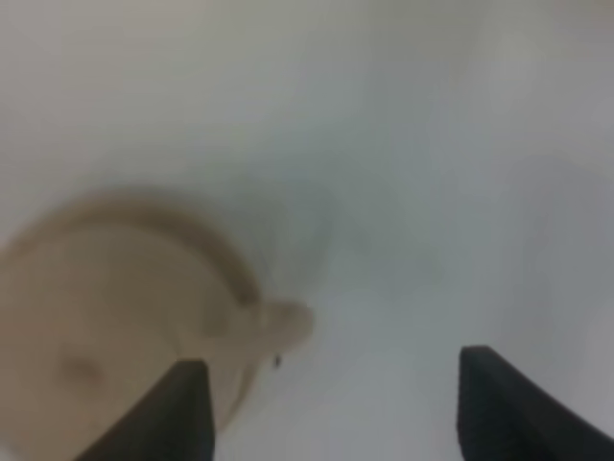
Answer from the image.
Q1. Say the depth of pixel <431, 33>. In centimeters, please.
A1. Roughly 23.6 centimeters from the viewpoint.

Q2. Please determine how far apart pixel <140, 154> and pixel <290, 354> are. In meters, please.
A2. That's roughly 0.100 meters.

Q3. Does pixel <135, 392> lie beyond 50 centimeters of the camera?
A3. no

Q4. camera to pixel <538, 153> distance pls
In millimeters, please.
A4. Depth: 241 millimeters.

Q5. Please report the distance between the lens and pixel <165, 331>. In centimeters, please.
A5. Pixel <165, 331> sits about 22.9 centimeters away.

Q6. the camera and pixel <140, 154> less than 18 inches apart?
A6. yes

